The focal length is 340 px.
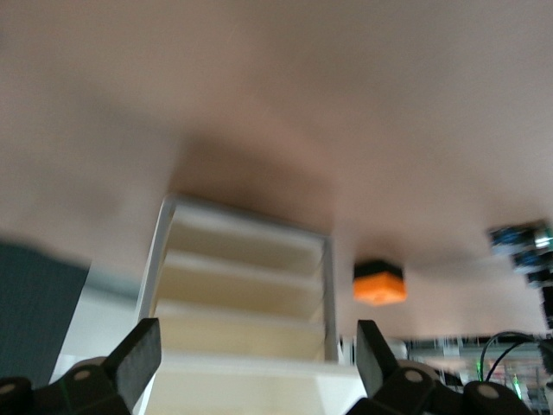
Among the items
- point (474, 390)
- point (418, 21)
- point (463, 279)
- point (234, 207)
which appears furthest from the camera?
point (463, 279)

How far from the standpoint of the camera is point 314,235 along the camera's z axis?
55.9 cm

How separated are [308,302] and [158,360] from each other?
40.4 cm

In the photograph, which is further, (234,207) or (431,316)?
(431,316)

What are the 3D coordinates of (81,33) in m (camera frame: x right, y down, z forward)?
(-0.161, -0.145, 0.271)

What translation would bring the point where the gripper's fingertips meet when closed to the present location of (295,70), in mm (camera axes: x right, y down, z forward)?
(25, -184, 124)

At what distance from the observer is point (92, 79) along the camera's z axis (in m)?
0.311

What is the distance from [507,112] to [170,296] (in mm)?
431

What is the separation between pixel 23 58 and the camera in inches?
11.65

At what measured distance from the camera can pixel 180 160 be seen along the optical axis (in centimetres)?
41.3

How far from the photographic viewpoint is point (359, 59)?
10.77 inches

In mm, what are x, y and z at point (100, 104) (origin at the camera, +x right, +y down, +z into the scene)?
(-182, -109, 338)

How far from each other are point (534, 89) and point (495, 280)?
0.546m

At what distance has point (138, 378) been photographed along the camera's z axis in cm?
12.9

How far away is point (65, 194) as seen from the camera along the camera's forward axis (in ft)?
1.671

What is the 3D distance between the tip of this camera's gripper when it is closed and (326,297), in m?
0.385

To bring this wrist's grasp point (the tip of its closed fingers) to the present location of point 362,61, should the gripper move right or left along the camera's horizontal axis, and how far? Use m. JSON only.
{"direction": "right", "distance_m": 0.079}

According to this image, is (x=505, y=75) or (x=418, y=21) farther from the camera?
(x=505, y=75)

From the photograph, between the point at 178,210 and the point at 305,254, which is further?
the point at 305,254

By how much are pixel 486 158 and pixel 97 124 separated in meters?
0.433

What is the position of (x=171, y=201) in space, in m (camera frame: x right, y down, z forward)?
(-0.153, -0.013, 0.476)

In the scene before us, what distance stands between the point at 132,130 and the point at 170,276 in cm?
19.4

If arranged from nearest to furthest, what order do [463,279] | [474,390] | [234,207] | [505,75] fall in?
[474,390], [505,75], [234,207], [463,279]

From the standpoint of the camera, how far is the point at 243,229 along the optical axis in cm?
51.9

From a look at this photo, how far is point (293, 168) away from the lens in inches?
16.22

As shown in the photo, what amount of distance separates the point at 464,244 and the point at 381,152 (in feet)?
0.993

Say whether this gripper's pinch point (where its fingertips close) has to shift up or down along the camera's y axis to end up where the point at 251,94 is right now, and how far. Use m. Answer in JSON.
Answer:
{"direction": "up", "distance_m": 0.172}
